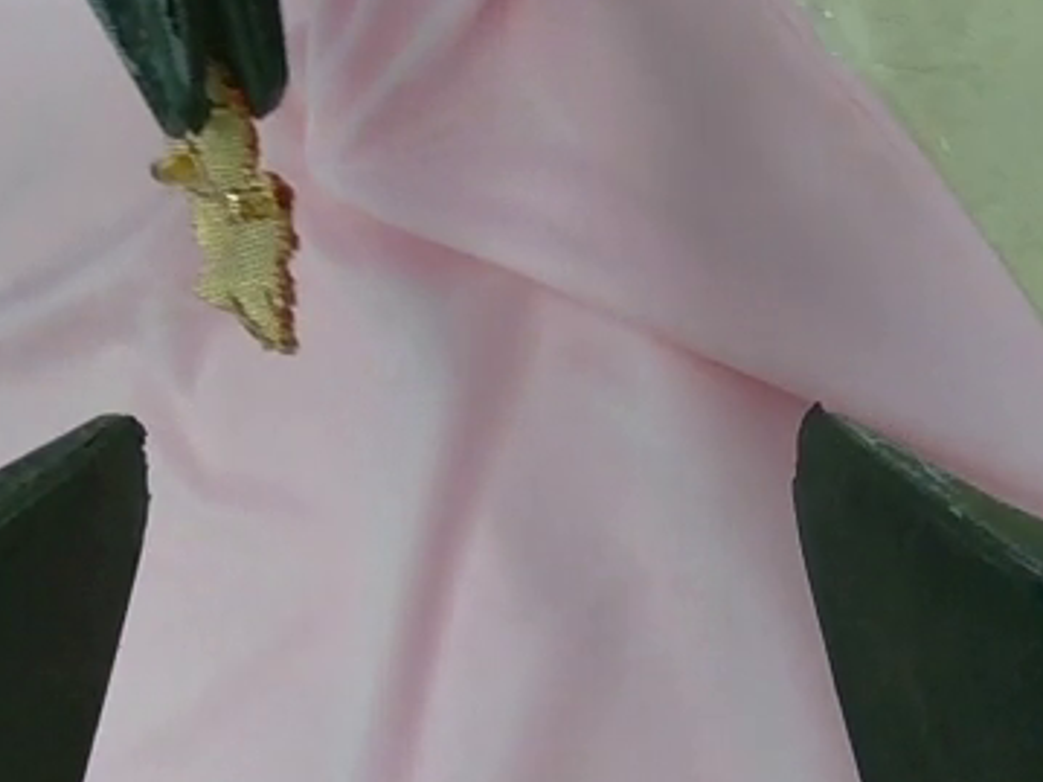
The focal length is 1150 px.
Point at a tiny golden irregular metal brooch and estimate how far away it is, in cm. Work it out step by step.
Position in the image: (242, 204)
Opposite edges: (203, 130), (285, 354)
Apparent size = √((285 - 203)² + (354 - 130)²) = 239 px
True size ≈ 3.4 cm
Distance from the camera = focal length · true size / apparent size = 1150 · 3.4 / 239 = 16.4 cm
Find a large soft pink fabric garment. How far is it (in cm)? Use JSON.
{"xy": [469, 707], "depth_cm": 29.8}
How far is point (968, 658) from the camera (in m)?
0.096
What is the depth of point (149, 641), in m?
0.340
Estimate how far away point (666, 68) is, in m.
0.300
